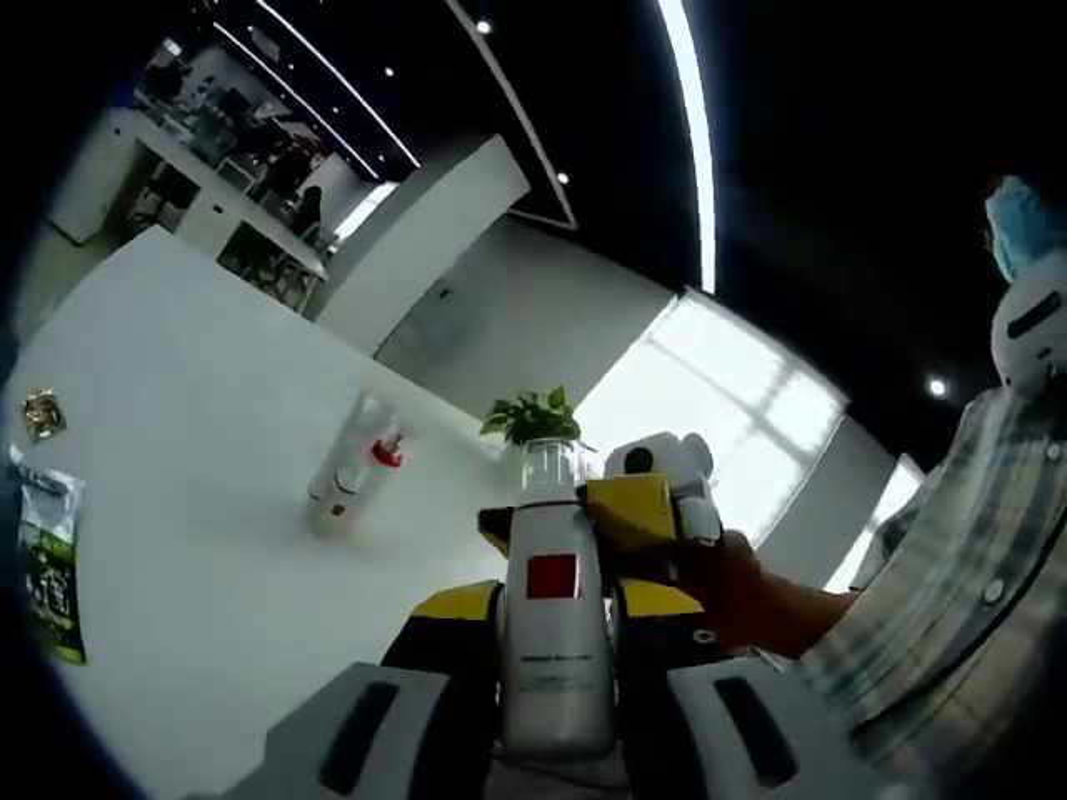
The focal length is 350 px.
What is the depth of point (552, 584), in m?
0.090
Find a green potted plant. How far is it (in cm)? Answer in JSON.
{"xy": [539, 415], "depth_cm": 123.6}
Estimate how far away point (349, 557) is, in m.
0.354
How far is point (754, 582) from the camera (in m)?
0.193
